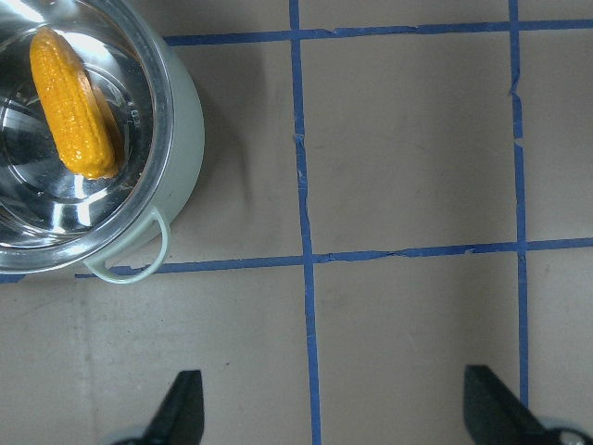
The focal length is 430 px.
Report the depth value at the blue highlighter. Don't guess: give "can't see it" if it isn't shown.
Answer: can't see it
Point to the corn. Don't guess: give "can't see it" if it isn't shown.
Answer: (74, 107)
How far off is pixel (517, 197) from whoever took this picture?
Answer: 46.6 centimeters
